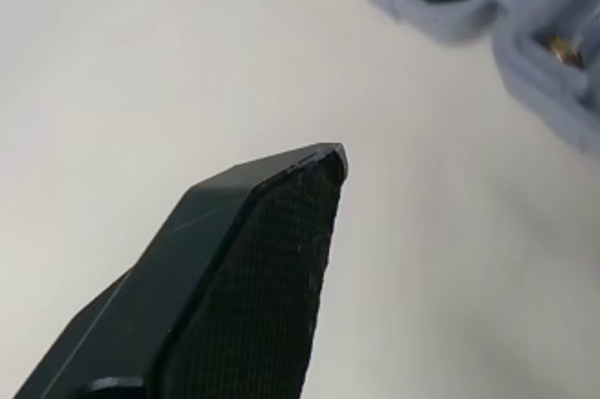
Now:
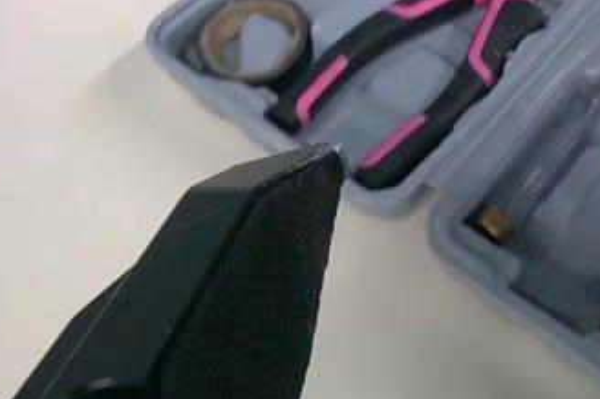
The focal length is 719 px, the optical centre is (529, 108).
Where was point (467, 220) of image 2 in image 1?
[535, 36]
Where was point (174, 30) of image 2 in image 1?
out of view
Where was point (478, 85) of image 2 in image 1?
out of view
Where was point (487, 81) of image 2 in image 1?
out of view
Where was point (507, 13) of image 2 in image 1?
out of view
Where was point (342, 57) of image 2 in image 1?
out of view
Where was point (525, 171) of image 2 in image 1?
out of view
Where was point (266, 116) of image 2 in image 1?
out of view
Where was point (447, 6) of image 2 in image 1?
out of view
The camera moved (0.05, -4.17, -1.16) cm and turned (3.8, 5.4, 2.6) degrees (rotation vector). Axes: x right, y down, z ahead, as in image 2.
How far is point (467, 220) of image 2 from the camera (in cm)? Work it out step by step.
In image 1: (535, 36)
Lens distortion: small
Without the rotation = (535, 36) rotated by (-3.8, -5.4, -2.6) degrees = (465, 85)
Disparity in y = 85 - 220 = -135 px
Pixels from centre = 85 - 108 = -23 px
Depth = (focal length * move down - pixels from centre * move ahead) / disparity = (719 * (-4.17) - (-23) * (-1.16)) / (-135) = (-2998.23 - 26.68) / (-135) = -3024.91 / (-135) = 22.4 cm
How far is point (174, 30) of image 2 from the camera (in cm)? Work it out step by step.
In image 1: out of view, so can't triangulate
Depth: about 26.0 cm
